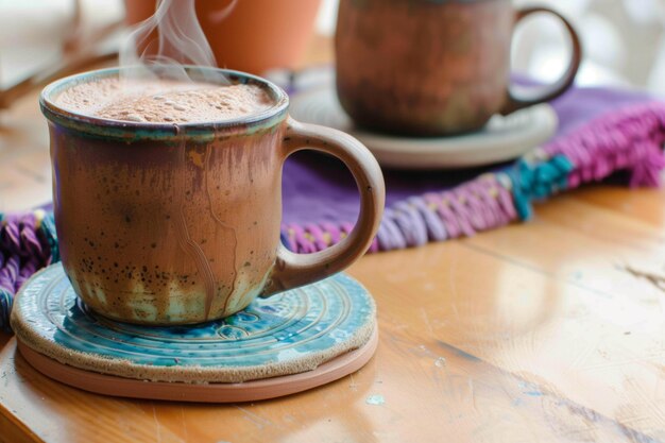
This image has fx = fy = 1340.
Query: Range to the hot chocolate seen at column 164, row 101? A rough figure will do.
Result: 0.50 meters
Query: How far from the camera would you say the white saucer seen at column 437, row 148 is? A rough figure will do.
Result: 0.69 meters
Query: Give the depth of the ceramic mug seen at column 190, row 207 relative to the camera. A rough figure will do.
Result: 0.48 meters
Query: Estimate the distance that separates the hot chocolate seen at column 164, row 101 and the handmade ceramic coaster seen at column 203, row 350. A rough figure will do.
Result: 0.09 meters
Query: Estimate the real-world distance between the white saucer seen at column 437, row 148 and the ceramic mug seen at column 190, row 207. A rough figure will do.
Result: 0.24 meters
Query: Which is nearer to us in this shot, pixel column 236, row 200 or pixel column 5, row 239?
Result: pixel column 236, row 200
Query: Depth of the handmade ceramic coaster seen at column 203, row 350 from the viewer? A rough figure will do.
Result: 0.50 meters
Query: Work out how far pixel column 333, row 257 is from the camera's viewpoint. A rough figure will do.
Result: 0.52 meters
